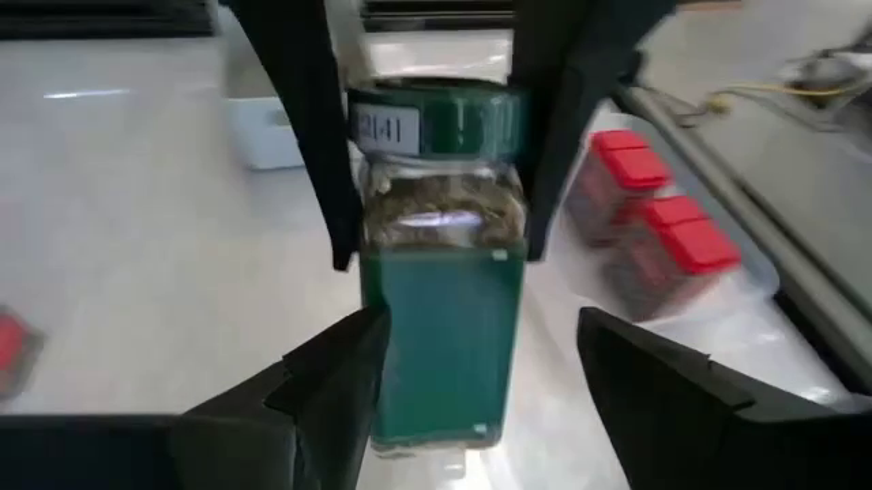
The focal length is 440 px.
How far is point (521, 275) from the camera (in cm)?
11.7
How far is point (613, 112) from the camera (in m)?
0.55
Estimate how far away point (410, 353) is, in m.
0.12
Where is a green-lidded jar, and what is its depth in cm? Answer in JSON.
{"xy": [438, 127], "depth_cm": 9.5}
